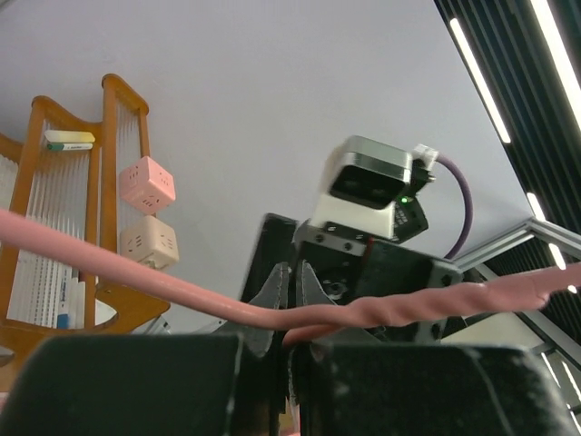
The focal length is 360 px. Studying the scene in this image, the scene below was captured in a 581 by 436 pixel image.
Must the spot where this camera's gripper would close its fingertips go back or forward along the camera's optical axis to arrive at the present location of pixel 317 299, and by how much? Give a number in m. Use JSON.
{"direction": "back", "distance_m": 0.051}

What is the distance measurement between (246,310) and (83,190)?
73.4cm

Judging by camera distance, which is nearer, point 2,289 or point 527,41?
point 2,289

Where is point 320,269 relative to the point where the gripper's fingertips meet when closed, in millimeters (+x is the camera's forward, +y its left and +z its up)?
(100, -19, -16)

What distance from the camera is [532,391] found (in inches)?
1.20

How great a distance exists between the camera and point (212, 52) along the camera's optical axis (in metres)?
0.750

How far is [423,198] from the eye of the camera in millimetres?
811

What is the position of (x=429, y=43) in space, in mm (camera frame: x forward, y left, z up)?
(721, -274, 361)

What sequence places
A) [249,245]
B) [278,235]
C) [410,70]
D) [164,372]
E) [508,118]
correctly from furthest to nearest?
[508,118] > [249,245] > [410,70] > [278,235] > [164,372]

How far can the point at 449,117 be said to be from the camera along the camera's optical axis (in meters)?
0.758

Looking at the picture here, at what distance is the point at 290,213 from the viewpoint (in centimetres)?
83.5

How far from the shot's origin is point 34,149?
611 millimetres

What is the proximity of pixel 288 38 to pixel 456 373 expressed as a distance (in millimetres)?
806

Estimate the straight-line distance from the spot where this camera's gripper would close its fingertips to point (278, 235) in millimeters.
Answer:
70

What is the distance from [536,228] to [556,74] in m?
1.922

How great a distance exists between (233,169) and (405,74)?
424 millimetres

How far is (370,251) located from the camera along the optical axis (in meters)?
0.235

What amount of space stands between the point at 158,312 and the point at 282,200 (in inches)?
16.32

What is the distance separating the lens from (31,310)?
1.500 feet

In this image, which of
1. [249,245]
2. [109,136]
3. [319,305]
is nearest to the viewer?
[319,305]

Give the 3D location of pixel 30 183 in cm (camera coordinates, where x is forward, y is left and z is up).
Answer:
(56.2, 42.5, 5.7)

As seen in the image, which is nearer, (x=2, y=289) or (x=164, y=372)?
(x=164, y=372)

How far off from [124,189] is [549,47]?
2484mm

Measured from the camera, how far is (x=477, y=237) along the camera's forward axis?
0.832m

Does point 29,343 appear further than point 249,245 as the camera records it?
No

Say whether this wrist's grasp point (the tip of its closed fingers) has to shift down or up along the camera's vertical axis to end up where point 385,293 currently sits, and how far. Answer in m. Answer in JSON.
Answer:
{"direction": "down", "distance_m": 0.032}

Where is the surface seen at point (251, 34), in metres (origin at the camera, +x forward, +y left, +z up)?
(0.738, 0.092, 0.385)
